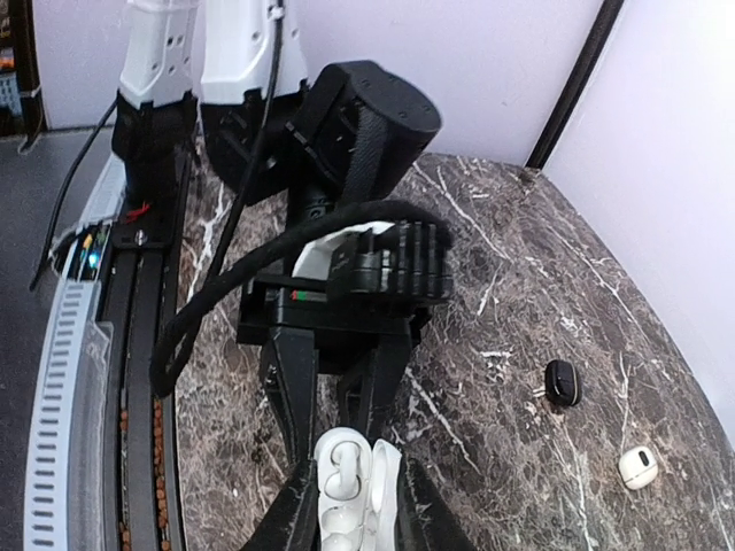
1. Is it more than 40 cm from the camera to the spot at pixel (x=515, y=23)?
Yes
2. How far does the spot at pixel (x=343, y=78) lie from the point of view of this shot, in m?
Depth: 0.191 m.
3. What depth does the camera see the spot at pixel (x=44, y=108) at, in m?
Depth: 0.466 m.
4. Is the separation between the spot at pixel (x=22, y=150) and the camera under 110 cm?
Yes
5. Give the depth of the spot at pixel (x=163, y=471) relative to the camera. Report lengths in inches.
Around 9.6 in.
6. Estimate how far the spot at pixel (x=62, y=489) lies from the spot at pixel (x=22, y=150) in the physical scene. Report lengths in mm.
Close to 525 mm.
